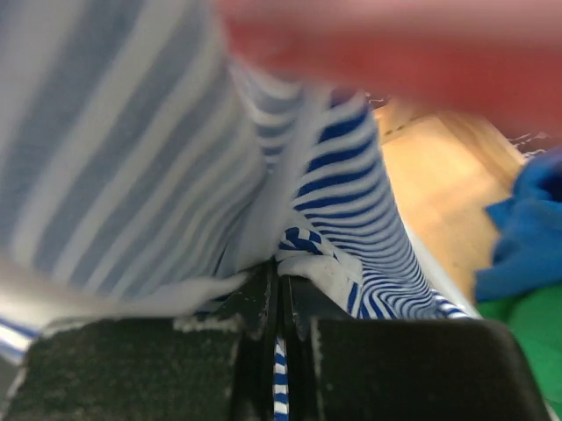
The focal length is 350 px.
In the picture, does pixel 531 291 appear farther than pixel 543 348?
Yes

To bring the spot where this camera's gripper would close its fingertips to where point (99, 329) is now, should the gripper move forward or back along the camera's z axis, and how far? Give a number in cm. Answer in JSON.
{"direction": "back", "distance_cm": 11.5}

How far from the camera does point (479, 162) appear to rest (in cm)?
52.3

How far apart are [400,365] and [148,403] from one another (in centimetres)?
2.3

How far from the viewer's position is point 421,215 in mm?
477

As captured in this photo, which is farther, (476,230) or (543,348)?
(476,230)

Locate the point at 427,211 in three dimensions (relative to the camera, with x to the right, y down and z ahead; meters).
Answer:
(0.200, -0.004, 0.480)

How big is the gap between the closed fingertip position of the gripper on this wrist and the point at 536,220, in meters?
0.194

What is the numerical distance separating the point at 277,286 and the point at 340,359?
7.1 cm

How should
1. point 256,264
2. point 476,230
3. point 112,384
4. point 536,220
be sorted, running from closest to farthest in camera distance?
point 112,384
point 256,264
point 536,220
point 476,230

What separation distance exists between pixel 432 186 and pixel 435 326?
511mm

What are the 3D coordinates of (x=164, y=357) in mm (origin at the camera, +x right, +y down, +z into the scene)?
(-11, 13, 32)

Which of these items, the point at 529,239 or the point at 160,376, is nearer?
the point at 160,376

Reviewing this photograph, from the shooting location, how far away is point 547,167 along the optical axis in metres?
0.199

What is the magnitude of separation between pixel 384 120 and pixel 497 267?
10.26 inches

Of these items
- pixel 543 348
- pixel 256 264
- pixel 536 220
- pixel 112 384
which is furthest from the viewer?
pixel 543 348

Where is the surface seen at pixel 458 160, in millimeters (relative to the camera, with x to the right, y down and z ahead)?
(267, -83, 524)

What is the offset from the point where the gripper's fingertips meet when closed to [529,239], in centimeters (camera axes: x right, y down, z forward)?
(18.4, -0.1, 10.4)

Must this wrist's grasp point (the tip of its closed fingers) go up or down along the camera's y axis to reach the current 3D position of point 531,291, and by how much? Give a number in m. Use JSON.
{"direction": "down", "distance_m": 0.048}

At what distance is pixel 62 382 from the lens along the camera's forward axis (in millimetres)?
31

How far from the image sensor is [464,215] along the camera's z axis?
480mm

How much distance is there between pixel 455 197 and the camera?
0.492 metres

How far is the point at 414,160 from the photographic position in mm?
520

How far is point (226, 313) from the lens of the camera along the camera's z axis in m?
0.082

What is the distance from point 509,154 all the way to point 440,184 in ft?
0.338

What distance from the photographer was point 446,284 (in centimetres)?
33.2
